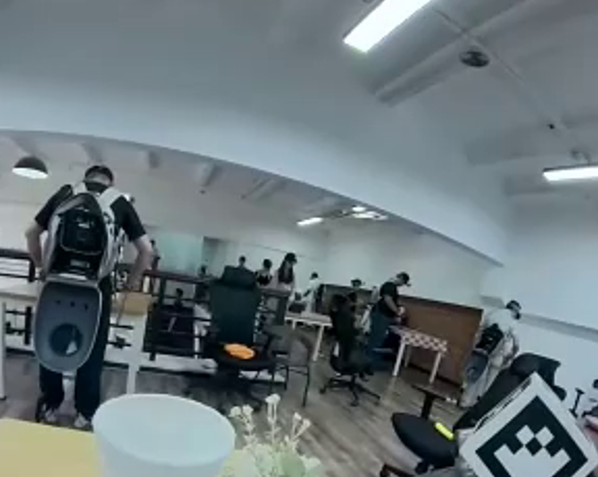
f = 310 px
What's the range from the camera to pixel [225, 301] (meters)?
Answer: 2.822 m
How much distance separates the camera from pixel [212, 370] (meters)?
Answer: 3.054 m
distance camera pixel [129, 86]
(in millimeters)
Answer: 3008 mm
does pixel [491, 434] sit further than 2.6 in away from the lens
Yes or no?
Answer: yes
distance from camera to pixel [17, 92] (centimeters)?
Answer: 249.3 cm
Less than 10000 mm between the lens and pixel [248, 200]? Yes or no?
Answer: yes
